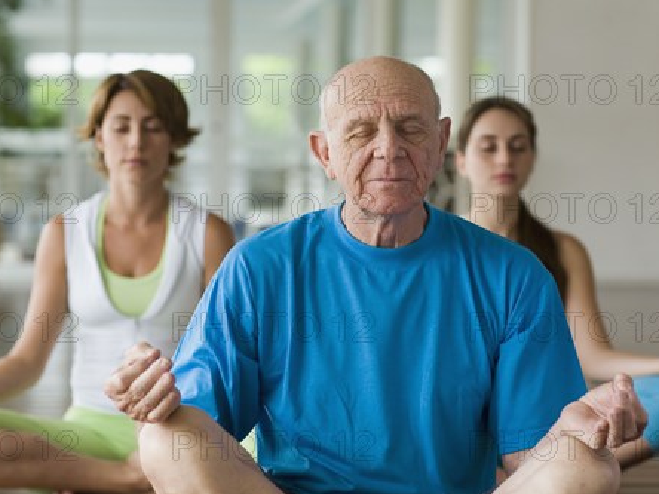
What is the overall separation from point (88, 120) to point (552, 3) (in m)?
7.91

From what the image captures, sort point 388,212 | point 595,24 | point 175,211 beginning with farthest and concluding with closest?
point 595,24 > point 175,211 > point 388,212

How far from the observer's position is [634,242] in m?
10.9

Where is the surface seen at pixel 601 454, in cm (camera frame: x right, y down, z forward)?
(37, 28, 185)

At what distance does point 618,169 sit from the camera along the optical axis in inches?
428

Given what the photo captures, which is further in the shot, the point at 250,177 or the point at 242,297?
the point at 250,177

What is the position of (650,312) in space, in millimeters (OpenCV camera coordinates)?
(2018, 410, 8564)

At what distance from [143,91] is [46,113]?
25.8 feet

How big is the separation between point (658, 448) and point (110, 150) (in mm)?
1540

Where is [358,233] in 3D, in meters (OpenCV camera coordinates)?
(0.05, -0.02, 2.15)

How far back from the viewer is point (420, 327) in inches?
82.9

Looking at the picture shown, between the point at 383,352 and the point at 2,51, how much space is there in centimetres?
844

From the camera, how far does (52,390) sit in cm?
524

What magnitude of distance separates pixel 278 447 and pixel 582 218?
29.5ft

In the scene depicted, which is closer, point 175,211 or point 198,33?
point 175,211

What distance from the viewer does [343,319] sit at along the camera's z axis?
2088 mm

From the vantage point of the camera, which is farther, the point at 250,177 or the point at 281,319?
the point at 250,177

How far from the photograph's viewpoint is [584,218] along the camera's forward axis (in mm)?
10886

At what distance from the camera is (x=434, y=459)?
2.09m

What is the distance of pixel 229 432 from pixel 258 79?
9.97 metres

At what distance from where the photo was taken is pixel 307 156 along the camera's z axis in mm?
11524

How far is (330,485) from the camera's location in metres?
2.13

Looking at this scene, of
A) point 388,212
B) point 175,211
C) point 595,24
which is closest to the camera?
point 388,212
